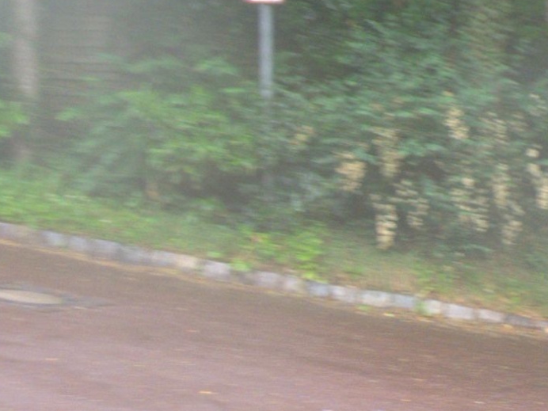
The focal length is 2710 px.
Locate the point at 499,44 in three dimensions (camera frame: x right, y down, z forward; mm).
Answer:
(1554, -1100, 18708)

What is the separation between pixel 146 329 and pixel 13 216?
3031mm

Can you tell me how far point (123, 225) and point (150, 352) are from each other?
337 centimetres

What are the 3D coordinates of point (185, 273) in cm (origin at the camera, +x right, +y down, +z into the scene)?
(-58, 45, 1785)

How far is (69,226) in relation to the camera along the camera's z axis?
711 inches

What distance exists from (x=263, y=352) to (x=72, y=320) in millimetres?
1092

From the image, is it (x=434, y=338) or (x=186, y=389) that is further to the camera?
(x=434, y=338)

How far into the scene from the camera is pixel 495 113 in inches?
707

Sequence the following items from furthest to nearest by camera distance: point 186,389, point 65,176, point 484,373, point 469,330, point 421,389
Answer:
1. point 65,176
2. point 469,330
3. point 484,373
4. point 421,389
5. point 186,389

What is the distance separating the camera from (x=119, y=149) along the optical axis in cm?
1864

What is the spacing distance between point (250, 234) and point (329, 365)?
3.03m

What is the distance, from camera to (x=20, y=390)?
13.0m

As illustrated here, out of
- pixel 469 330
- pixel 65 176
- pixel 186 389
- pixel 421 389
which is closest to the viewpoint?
pixel 186 389

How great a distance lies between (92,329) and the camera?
15.3 metres

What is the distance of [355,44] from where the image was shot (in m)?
19.3

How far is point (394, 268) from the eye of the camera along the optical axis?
18.1 m

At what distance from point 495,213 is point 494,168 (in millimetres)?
304

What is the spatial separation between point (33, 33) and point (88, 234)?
218cm

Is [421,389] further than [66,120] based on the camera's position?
No

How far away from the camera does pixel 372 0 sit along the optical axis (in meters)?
19.0

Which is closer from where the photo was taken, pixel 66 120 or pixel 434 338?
pixel 434 338

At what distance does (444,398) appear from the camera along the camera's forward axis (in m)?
14.8

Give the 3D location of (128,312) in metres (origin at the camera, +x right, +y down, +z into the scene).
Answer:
(-0.85, 0.62, 15.78)
